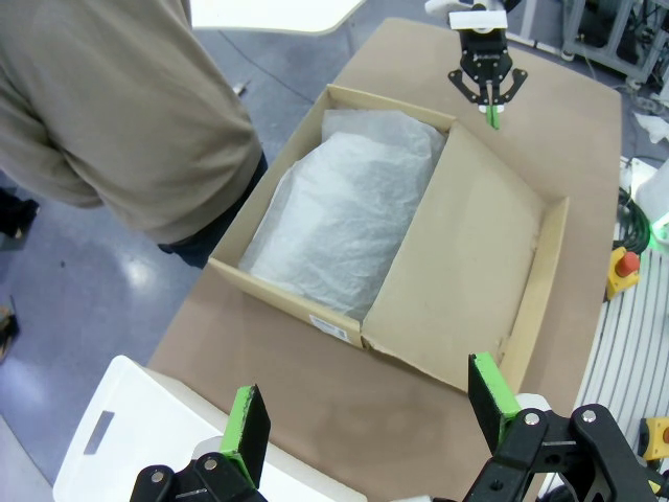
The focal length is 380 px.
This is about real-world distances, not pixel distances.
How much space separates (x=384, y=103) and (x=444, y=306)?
30.7 cm

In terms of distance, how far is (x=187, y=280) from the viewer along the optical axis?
5.188ft

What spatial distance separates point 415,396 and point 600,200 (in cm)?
45.6

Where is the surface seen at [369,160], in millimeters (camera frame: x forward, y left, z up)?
(476, -36, 143)

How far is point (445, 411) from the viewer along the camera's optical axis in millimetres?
462

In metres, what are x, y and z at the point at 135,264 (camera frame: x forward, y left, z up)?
(1.646, 1.001, 0.031)

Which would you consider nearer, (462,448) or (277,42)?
(462,448)

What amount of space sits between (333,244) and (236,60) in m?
2.119

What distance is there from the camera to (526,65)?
0.667 meters

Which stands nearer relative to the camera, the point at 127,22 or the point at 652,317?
the point at 127,22

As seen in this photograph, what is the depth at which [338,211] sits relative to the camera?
1.485ft

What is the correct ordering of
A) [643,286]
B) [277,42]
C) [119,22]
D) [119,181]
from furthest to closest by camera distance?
[277,42] → [643,286] → [119,181] → [119,22]

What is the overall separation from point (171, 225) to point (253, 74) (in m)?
1.699

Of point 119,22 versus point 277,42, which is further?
point 277,42

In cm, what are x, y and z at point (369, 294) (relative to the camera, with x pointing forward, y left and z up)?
(44.7, -3.3, -2.9)

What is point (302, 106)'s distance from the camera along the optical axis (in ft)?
5.848

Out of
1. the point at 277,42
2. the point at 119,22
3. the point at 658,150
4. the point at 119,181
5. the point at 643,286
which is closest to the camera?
the point at 119,22

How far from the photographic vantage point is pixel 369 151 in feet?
1.583

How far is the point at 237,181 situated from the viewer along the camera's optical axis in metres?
0.658

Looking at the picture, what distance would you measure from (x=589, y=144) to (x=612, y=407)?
18.93 inches

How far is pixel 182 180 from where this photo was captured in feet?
1.799

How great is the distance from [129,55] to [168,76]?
71 mm

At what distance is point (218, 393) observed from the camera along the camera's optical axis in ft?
1.655
